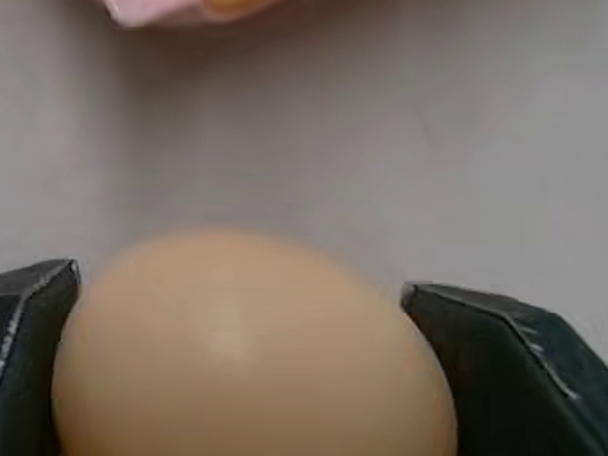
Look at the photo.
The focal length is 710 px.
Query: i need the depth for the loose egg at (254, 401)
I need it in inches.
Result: 2.7 in
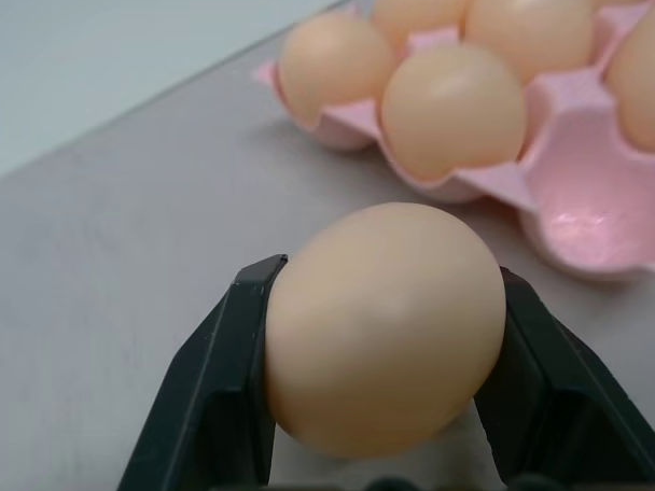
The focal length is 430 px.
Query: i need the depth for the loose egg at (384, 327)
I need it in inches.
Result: 2.5 in
